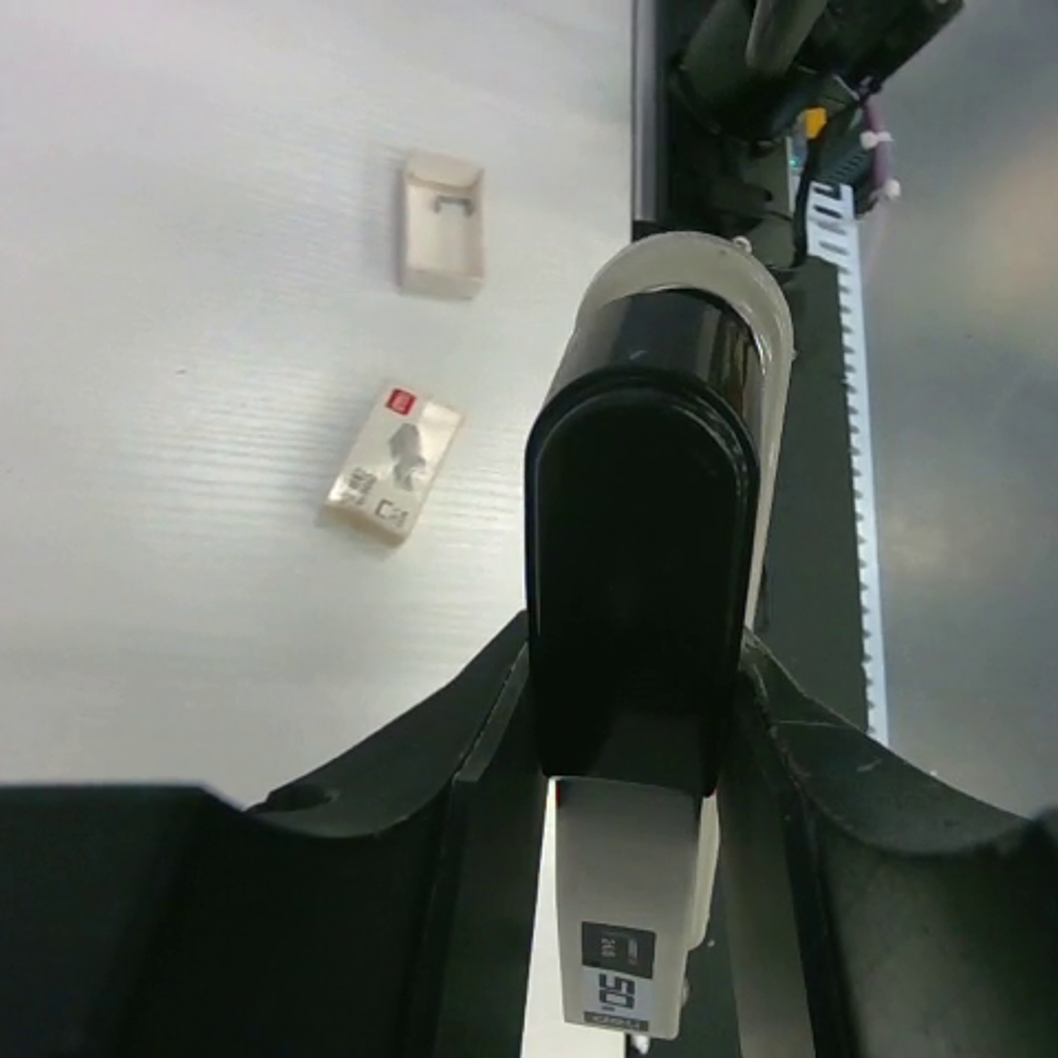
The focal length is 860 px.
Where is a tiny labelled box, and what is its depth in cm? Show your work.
Location: (380, 490)
Endpoints: (363, 525), (426, 399)
Apparent size = sqrt((426 - 363)^2 + (525 - 399)^2) = 141 px
Actual size: about 5.1 cm
Depth = focal length * actual size / apparent size = 860 * 5.1 / 141 = 31.1 cm
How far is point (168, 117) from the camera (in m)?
0.304
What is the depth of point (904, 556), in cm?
41.7
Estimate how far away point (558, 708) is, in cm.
11.6
